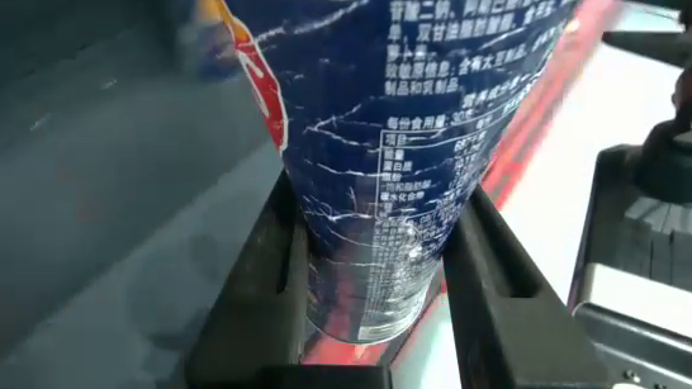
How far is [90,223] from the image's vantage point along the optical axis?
11.15 inches

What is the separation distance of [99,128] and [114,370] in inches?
7.93

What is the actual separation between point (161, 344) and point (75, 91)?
0.235 meters

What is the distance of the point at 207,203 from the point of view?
0.304 meters

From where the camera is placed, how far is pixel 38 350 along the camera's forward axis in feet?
0.756

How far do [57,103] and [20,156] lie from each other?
5.3 cm

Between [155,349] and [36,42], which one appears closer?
[155,349]

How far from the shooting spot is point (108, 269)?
266 millimetres

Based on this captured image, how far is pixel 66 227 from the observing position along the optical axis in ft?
0.917

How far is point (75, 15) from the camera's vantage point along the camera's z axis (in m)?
0.318

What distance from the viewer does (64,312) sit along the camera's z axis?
245 millimetres

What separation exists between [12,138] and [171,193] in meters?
0.137

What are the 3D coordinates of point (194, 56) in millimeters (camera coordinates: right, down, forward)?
(-144, -131, 389)

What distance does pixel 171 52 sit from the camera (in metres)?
0.389

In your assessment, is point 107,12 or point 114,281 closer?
point 114,281

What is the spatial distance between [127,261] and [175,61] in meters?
0.206

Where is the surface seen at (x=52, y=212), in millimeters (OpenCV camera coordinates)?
(-206, 12, 285)

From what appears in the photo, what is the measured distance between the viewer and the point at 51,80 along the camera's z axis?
32.4 cm

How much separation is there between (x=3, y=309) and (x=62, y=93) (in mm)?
182

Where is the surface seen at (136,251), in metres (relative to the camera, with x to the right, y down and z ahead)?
(-0.141, 0.038, 0.276)

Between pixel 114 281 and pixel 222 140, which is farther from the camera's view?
pixel 222 140
